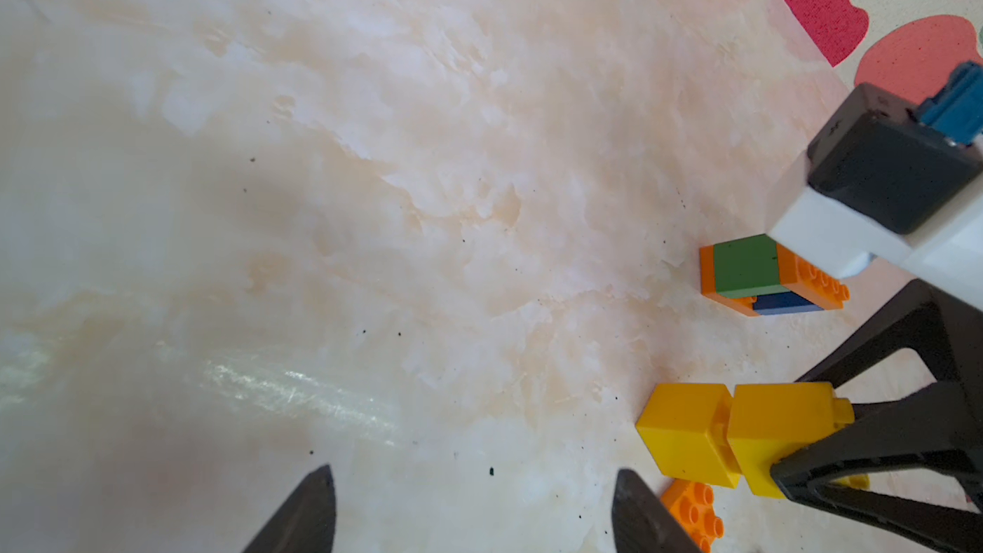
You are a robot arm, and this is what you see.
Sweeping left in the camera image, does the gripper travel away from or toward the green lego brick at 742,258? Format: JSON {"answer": "away from"}
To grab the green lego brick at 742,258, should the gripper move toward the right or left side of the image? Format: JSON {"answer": "right"}
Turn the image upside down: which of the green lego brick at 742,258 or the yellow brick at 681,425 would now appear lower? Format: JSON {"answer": "the green lego brick"}
